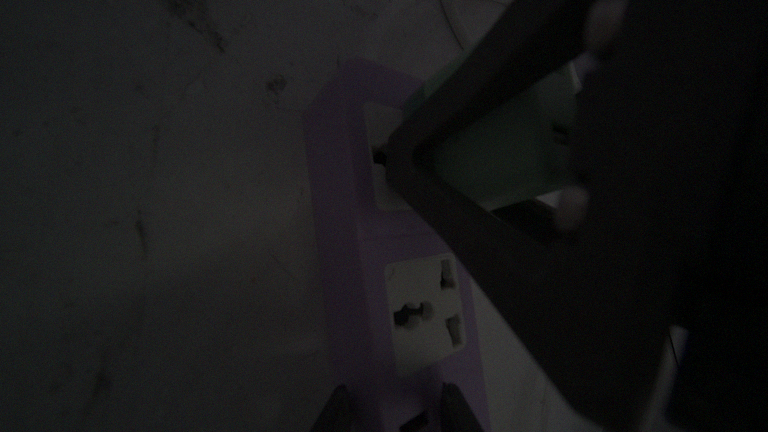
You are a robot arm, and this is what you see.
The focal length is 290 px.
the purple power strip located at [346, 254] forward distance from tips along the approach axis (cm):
2.0
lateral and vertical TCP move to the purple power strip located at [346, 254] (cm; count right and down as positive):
[-1.6, -4.2]
